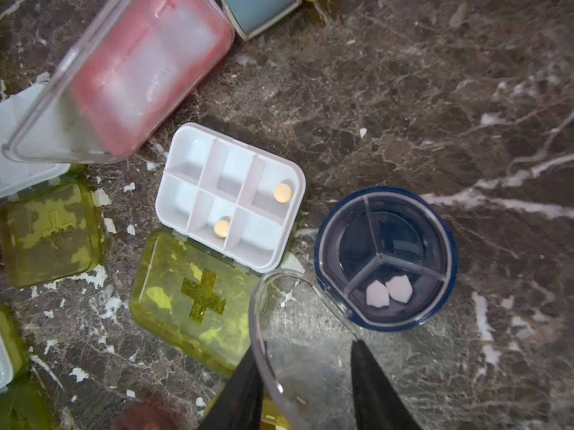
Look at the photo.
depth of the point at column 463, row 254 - 129 mm.
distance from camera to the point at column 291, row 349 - 164 mm.
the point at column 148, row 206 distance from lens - 192 mm.
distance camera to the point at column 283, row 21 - 154 mm.
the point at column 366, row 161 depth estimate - 142 mm.
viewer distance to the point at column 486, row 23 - 121 mm.
